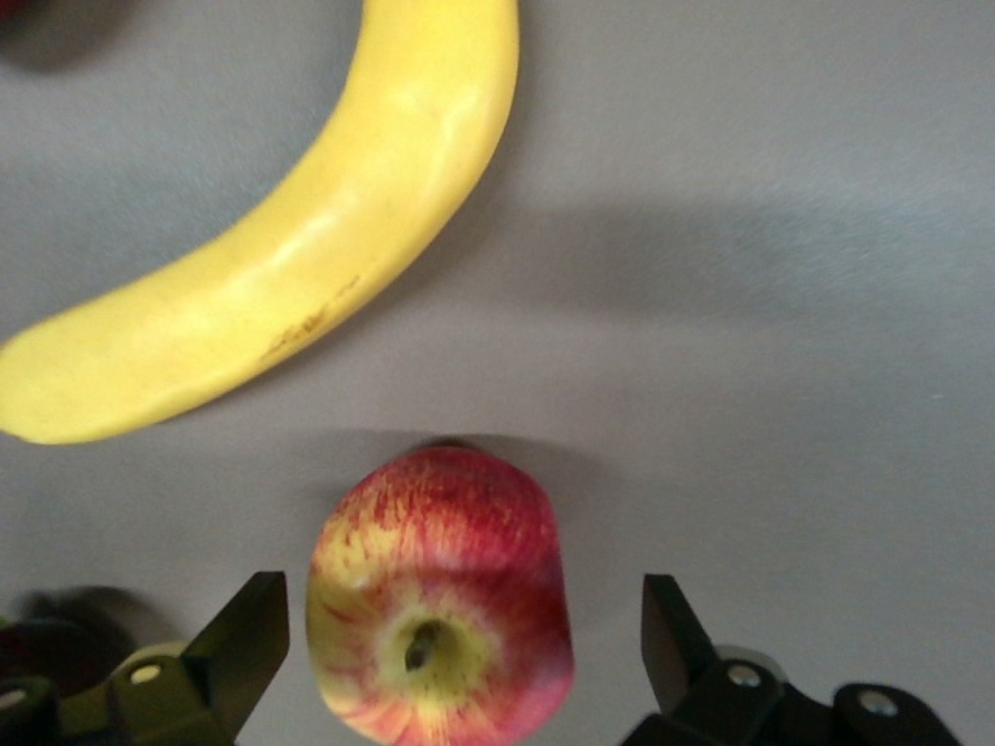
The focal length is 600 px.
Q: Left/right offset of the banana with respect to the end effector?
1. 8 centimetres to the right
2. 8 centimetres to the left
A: 2.
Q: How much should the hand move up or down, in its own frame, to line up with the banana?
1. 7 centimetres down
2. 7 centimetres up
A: 2.
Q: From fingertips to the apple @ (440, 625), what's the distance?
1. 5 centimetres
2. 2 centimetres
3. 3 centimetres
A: 3.
